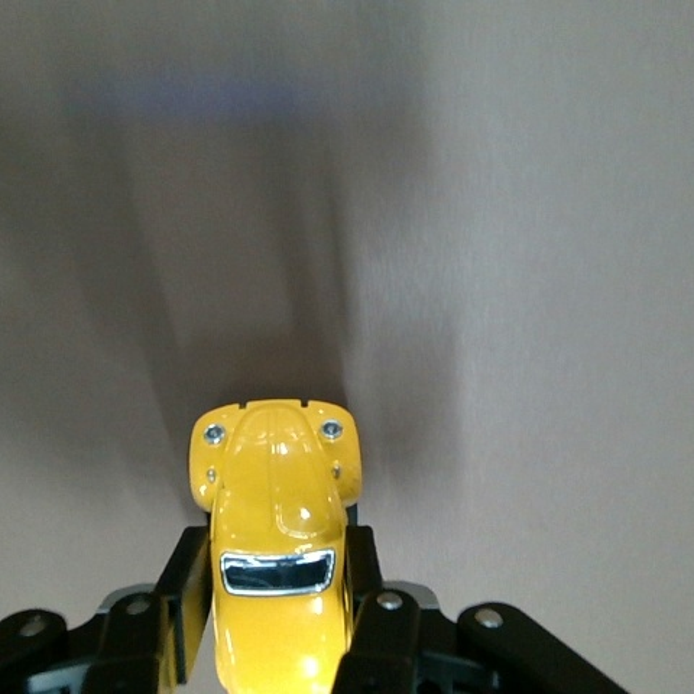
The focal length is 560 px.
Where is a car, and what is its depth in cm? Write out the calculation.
Position in the image: (272, 535)
Edges: (210, 546), (349, 546)
Apparent size = 349 - 210 = 139 px
True size ≈ 3.5 cm
Depth = focal length × true size / apparent size = 560 × 3.5 / 139 = 14.1 cm
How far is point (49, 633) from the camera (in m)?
0.106
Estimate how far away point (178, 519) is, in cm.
17.4
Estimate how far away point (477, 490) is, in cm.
16.9
